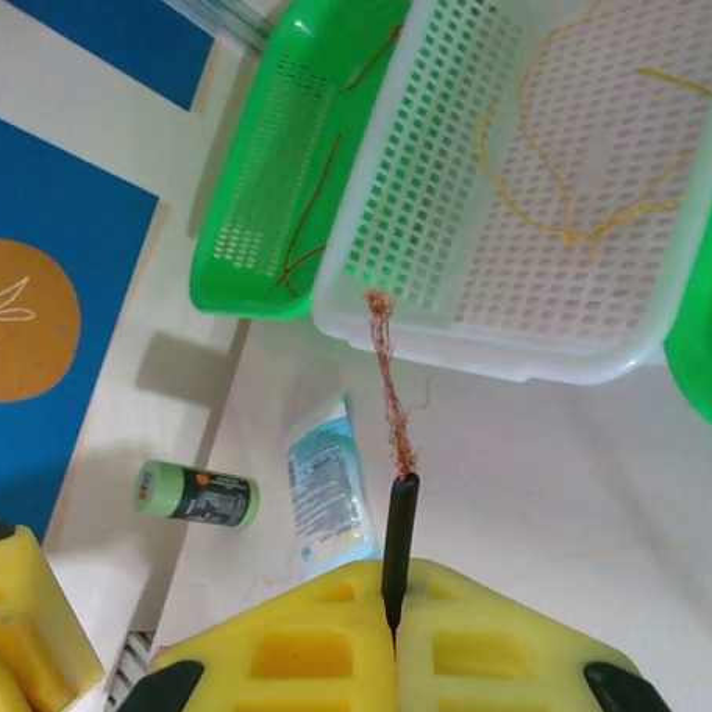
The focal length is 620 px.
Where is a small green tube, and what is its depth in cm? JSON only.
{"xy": [194, 497], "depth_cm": 55.8}
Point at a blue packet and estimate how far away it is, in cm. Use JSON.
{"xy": [328, 500], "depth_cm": 51.0}
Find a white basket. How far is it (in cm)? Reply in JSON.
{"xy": [514, 281], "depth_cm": 44.4}
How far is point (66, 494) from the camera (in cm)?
66.0
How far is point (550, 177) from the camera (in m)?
0.448
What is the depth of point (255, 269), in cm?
67.6
